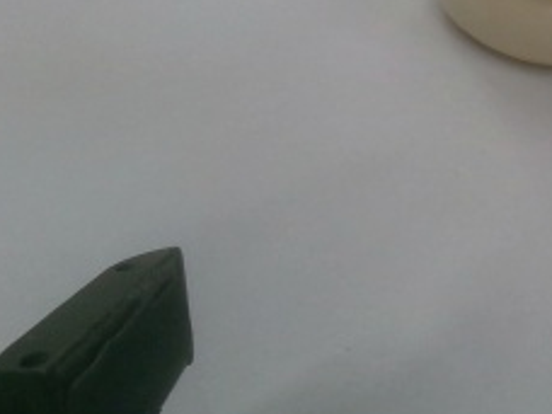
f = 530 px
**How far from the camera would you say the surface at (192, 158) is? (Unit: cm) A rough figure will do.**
Roughly 19 cm.

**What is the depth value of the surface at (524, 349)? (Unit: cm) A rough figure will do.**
Roughly 14 cm.

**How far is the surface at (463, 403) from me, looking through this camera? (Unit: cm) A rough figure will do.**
Roughly 13 cm.

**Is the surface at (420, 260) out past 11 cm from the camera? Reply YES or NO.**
YES.

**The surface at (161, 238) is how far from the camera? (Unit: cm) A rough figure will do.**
Roughly 17 cm.

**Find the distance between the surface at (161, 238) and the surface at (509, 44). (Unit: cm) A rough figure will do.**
Roughly 16 cm.

